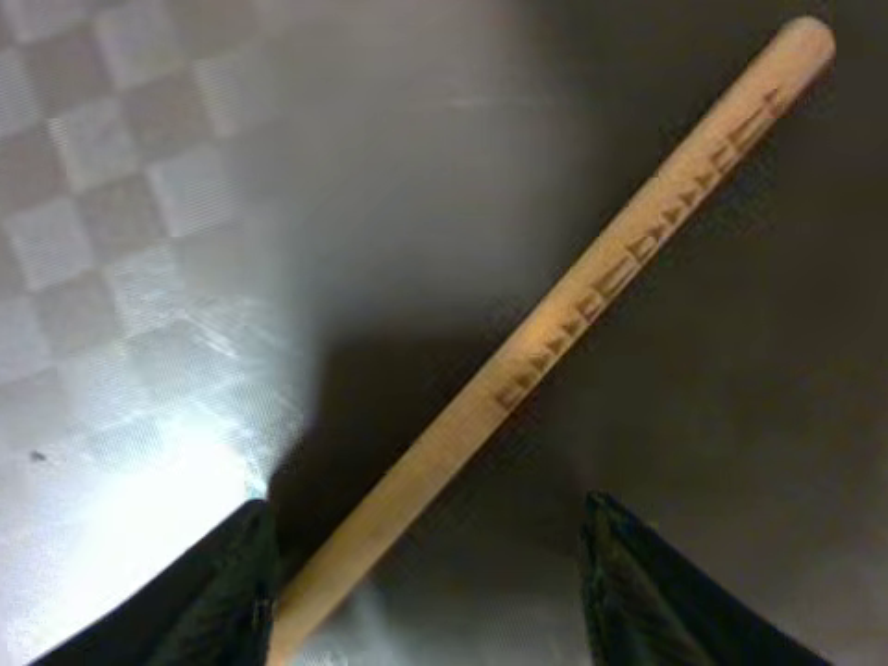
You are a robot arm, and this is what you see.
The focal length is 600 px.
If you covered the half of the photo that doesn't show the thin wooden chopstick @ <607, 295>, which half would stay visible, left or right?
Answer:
Right.
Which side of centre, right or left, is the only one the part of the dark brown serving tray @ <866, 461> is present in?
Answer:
Right.
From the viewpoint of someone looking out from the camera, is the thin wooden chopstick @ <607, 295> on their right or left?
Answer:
Right.
